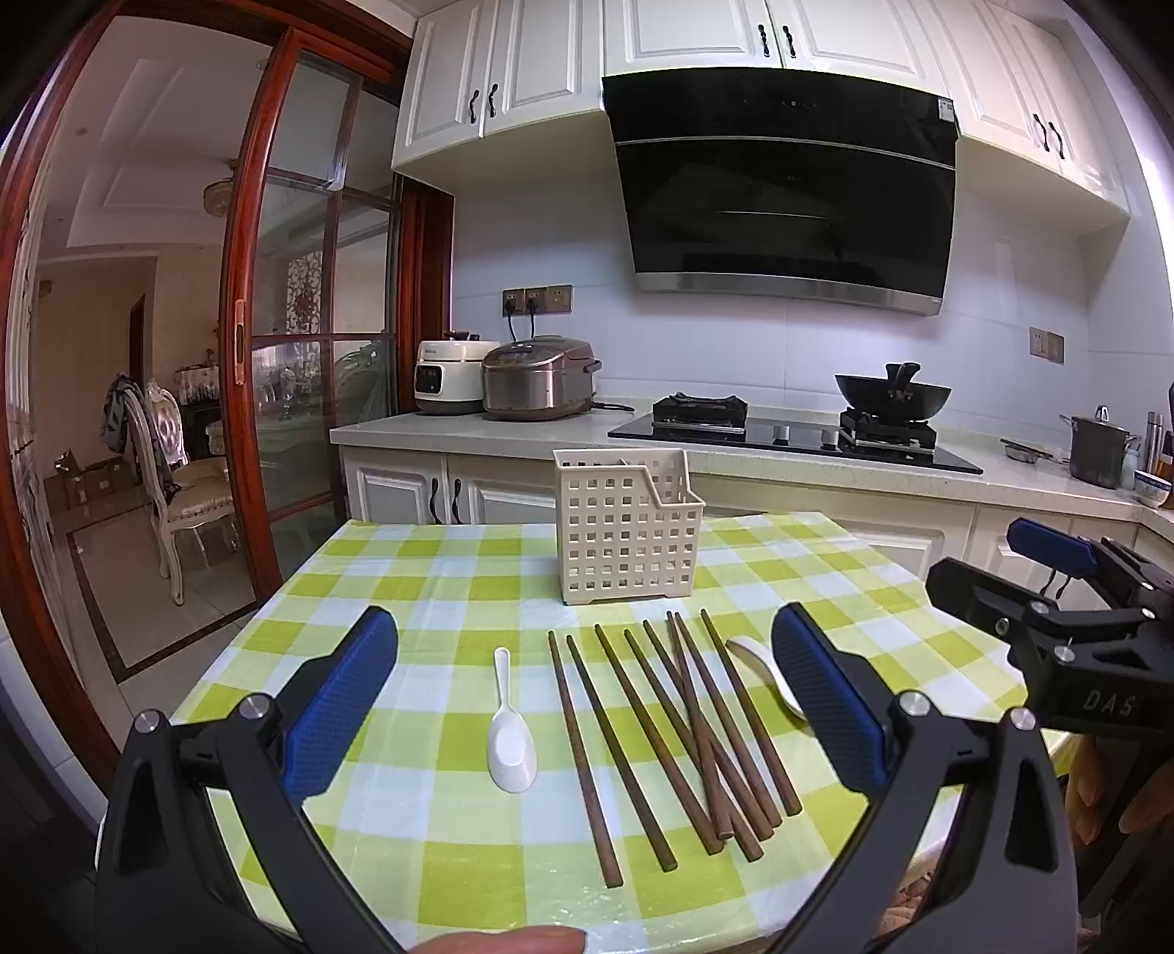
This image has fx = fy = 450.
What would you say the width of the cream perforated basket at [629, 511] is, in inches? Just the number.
5.6
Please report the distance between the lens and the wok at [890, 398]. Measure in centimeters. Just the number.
78.6
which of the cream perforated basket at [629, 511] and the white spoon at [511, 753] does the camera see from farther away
cream perforated basket
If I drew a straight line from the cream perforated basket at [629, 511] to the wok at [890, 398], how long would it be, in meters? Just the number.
0.724
